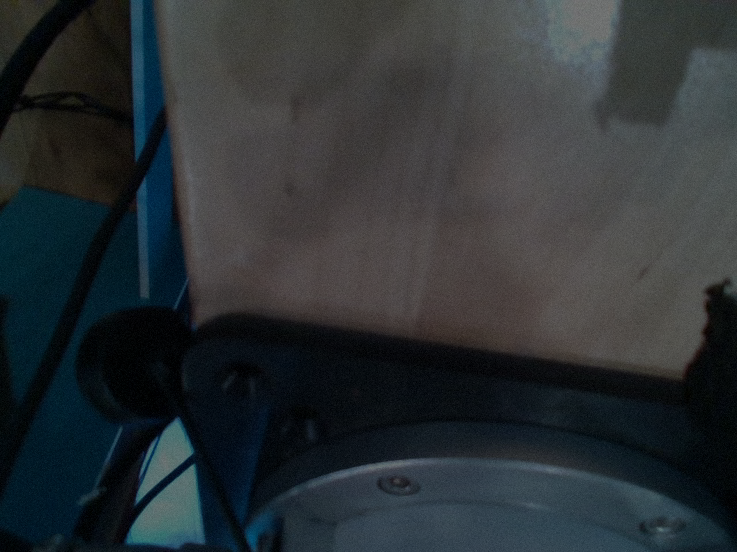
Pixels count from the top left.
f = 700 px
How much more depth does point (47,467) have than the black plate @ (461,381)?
0.903 m
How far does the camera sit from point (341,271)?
0.122 m
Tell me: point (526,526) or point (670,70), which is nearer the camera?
point (670,70)
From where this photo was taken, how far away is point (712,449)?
0.137 m
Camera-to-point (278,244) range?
0.119 m
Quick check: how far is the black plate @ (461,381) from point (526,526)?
0.031 m
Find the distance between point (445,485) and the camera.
0.140 m
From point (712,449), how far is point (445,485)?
0.052 m
